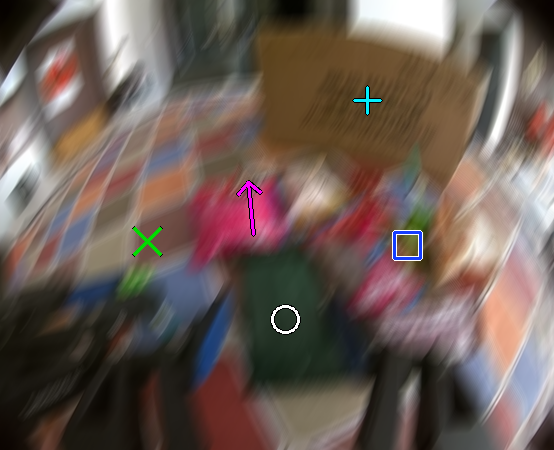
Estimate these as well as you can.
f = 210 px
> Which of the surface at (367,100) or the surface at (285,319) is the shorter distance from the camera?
The surface at (285,319)
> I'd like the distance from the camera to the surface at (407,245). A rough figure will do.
13 centimetres
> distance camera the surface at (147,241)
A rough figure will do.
16 centimetres
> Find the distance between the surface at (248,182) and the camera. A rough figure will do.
18 centimetres
